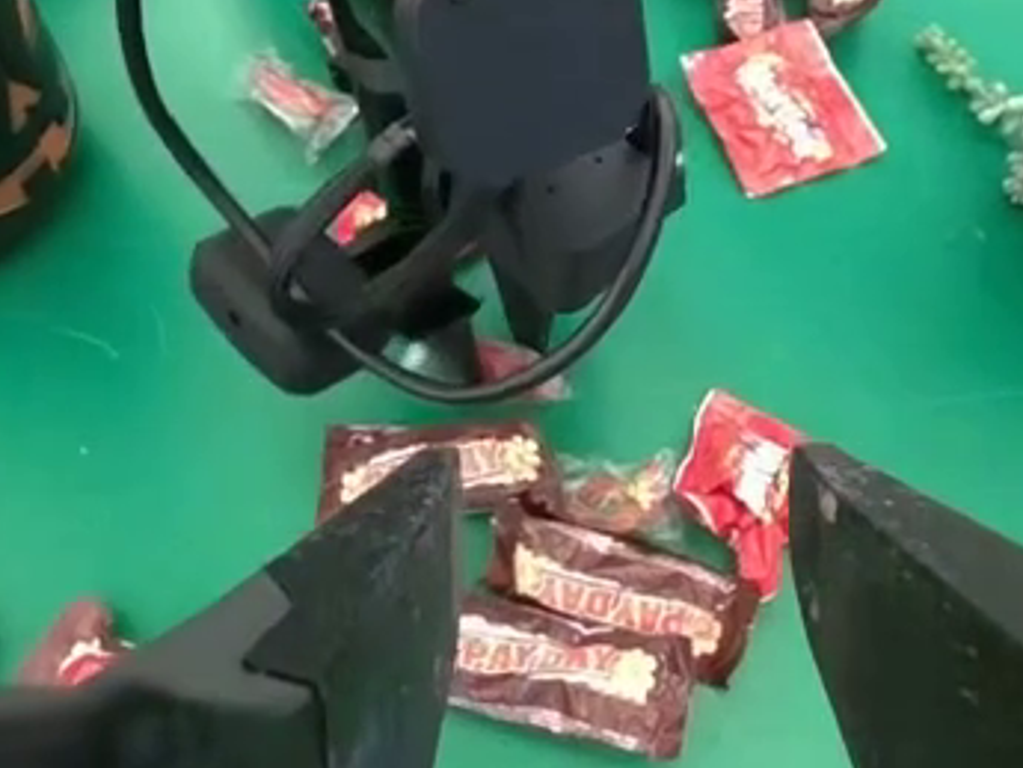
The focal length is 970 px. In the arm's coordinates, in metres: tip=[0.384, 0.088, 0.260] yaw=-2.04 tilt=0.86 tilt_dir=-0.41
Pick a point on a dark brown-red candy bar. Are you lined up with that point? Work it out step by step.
Dark brown-red candy bar: pixel (573, 680)
Where the gripper would land if it went straight down: (629, 725)
Error right in the picture: about -0.018 m
Error up in the picture: about 0.014 m
Picture right, in the arm's axes = (cos(yaw), sin(yaw)) = (cos(-2.04), sin(-2.04)) = (-0.452, -0.892)
Picture up, in the arm's axes = (-sin(yaw), cos(yaw)) = (0.892, -0.452)
Move = error right * picture right + error up * picture up = -0.018 * (-0.452, -0.892) + 0.014 * (0.892, -0.452) = (0.021, 0.010) m
New position = tip + move = (0.384, 0.088) + (0.021, 0.010) = (0.405, 0.098) m
Distance to move = sqrt(0.021^2 + 0.010^2) = 0.023 m
Lined up (within 0.02 m)? 0.023 >= 0.02, so no
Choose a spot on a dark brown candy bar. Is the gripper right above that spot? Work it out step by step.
Dark brown candy bar: pixel (508, 464)
Where the gripper would land if it went straight down: (629, 725)
Error right in the picture: about -0.043 m
Error up in the picture: about 0.093 m
Picture right, in the arm's axes = (cos(yaw), sin(yaw)) = (cos(-2.04), sin(-2.04)) = (-0.452, -0.892)
Picture up, in the arm's axes = (-sin(yaw), cos(yaw)) = (0.892, -0.452)
Move = error right * picture right + error up * picture up = -0.043 * (-0.452, -0.892) + 0.093 * (0.892, -0.452) = (0.102, -0.004) m
New position = tip + move = (0.384, 0.088) + (0.102, -0.004) = (0.486, 0.084) m
Distance to move = sqrt(0.102^2 + (-0.004)^2) = 0.102 m
Lined up (within 0.02 m)? 0.102 >= 0.02, so no
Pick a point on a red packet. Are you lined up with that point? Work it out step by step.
Red packet: pixel (772, 93)
Where the gripper would land if it went straight down: (629, 725)
Error right in the picture: about 0.078 m
Error up in the picture: about 0.288 m
Picture right, in the arm's axes = (cos(yaw), sin(yaw)) = (cos(-2.04), sin(-2.04)) = (-0.452, -0.892)
Picture up, in the arm's axes = (-sin(yaw), cos(yaw)) = (0.892, -0.452)
Move = error right * picture right + error up * picture up = 0.078 * (-0.452, -0.892) + 0.288 * (0.892, -0.452) = (0.222, -0.200) m
New position = tip + move = (0.384, 0.088) + (0.222, -0.200) = (0.606, -0.112) m
Distance to move = sqrt(0.222^2 + (-0.200)^2) = 0.299 m
Lined up (within 0.02 m)? 0.299 >= 0.02, so no
